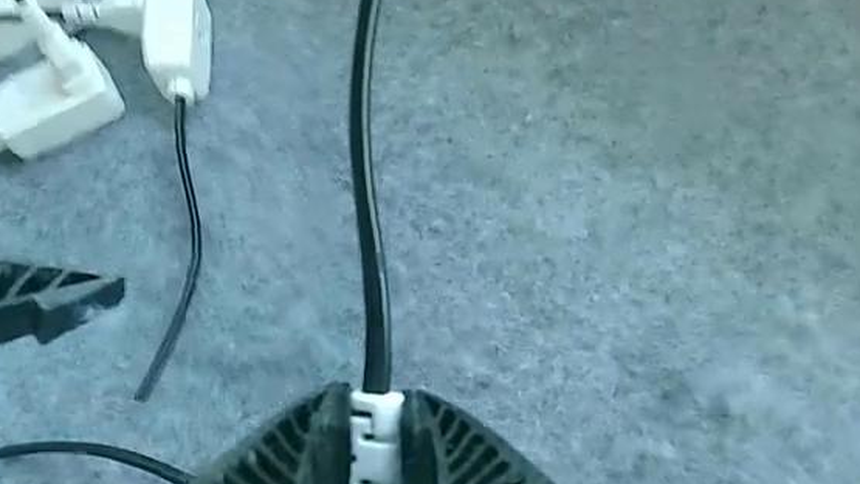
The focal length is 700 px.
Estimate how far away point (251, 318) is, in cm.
25.3
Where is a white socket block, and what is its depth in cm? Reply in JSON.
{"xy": [0, 41], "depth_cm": 31.3}
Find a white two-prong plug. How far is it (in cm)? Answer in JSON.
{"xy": [62, 98], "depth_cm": 28.3}
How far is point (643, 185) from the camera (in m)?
0.26
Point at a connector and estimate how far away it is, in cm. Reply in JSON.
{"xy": [177, 38], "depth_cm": 28.2}
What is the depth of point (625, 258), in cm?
25.0
